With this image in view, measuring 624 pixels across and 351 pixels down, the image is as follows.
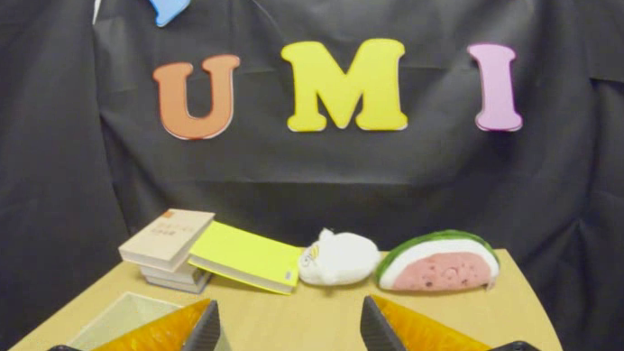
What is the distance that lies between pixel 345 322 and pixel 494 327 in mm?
325

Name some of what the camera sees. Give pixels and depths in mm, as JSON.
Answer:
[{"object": "storage box", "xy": [122, 317], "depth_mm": 343}]

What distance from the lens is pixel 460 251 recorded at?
1.868 feet

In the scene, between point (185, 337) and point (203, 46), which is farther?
point (203, 46)

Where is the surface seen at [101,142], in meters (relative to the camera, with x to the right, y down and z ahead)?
(-0.856, -0.165, 0.954)

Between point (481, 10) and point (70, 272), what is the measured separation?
181.2 cm

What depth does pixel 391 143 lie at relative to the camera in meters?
0.82

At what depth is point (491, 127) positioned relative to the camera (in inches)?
30.09

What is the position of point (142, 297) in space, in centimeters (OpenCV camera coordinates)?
(-26.3, 22.0, 36.2)

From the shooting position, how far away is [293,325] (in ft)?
1.71

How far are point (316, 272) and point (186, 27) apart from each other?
963 millimetres

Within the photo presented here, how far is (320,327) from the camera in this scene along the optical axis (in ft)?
1.69

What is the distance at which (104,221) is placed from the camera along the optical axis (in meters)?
0.95

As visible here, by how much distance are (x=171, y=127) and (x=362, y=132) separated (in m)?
0.63

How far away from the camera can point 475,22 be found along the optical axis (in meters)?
0.68

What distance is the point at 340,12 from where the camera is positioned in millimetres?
731

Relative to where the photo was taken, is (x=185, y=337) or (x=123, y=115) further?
(x=123, y=115)

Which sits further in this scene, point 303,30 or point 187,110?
point 187,110
